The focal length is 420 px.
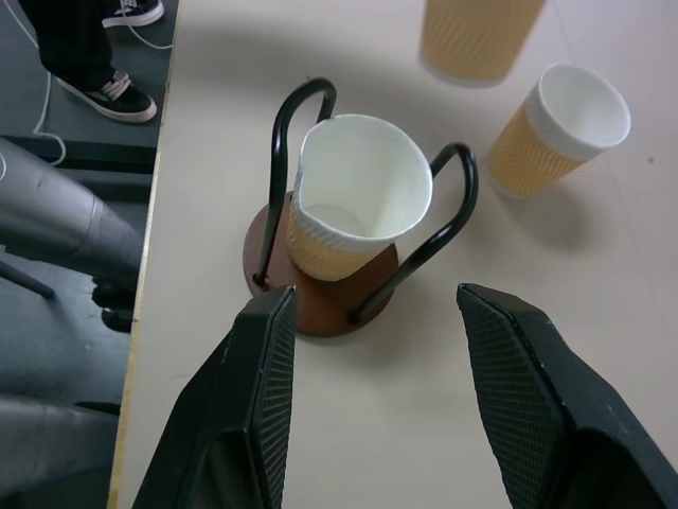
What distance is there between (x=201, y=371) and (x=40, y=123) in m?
1.335

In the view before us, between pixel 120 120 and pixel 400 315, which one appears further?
pixel 120 120

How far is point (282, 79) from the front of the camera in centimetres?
34.6

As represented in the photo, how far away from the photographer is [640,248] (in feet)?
1.222

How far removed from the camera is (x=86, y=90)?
109.9cm

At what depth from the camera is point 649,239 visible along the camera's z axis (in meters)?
0.379

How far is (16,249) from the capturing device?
17.43 inches

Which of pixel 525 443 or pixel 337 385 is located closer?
pixel 525 443

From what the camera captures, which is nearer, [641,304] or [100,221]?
[641,304]

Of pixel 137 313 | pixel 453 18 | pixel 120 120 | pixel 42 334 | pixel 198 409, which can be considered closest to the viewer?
pixel 198 409

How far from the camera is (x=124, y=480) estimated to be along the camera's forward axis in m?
0.223

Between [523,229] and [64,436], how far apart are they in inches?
19.63

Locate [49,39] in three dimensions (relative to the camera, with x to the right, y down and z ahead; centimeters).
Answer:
(-67.7, -51.4, 97.9)

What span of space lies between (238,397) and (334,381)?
209mm

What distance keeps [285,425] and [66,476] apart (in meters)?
0.515

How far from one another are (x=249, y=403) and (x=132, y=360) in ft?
0.705

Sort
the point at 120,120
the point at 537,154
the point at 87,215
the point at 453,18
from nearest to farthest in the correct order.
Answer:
1. the point at 453,18
2. the point at 537,154
3. the point at 87,215
4. the point at 120,120

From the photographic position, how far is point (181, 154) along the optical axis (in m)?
0.299

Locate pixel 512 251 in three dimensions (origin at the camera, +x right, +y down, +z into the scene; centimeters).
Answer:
(14.4, -0.3, 33.8)

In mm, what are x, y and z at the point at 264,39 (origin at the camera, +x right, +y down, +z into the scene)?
(-60, -186, 357)

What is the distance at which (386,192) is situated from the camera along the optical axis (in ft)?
0.841

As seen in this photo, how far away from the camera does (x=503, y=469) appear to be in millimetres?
79

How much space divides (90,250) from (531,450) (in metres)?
0.536
